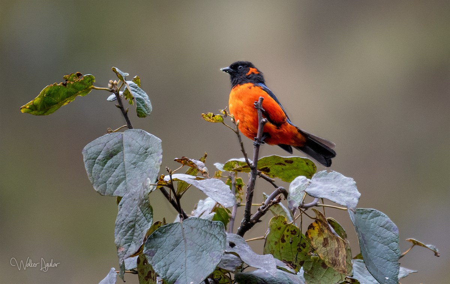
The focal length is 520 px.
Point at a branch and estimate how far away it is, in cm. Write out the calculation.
Location: (252, 172)
Opposite edges: (242, 235), (262, 98)
Span in the image = √((262 − 242)² + (235 − 98)²) = 138 px
Real span ≈ 16.2 cm
Distance from the camera = focal length × real span ÷ span in the image = 520 × 16.2 ÷ 138 = 61.0 cm
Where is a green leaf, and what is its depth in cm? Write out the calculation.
Location: (133, 221)
Opposite edges: (121, 262), (147, 178)
Span in the image = √((147 − 121)² + (262 − 178)²) = 88 px
Real span ≈ 8.8 cm
Distance from the camera = focal length × real span ÷ span in the image = 520 × 8.8 ÷ 88 = 52.0 cm
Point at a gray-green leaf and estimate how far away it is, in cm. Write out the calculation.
Location: (123, 161)
Opposite edges: (87, 173), (162, 147)
Span in the image = √((162 − 87)² + (173 − 147)²) = 79 px
Real span ≈ 8.2 cm
Distance from the camera = focal length × real span ÷ span in the image = 520 × 8.2 ÷ 79 = 54.0 cm
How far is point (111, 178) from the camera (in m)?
0.54
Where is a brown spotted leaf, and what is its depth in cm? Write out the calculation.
Location: (282, 167)
Opposite edges: (223, 165), (316, 168)
Span in the image = √((316 − 223)² + (168 − 165)²) = 93 px
Real span ≈ 12.0 cm
Distance from the camera = focal length × real span ÷ span in the image = 520 × 12.0 ÷ 93 = 67.1 cm
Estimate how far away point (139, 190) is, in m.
0.52
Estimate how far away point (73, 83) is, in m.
0.59
